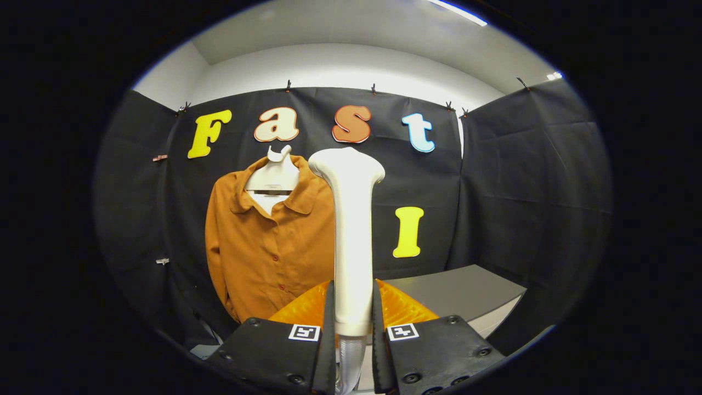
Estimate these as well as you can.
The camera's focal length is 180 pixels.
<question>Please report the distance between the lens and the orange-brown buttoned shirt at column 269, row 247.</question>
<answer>39.7 cm</answer>
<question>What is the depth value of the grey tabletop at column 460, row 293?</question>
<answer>41.4 cm</answer>
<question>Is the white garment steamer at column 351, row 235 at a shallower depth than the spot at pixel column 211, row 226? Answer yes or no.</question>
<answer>yes</answer>
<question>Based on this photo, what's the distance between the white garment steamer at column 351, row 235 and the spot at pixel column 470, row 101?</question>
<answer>169.6 cm</answer>
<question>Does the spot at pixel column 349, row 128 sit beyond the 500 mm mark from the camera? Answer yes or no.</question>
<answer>yes</answer>
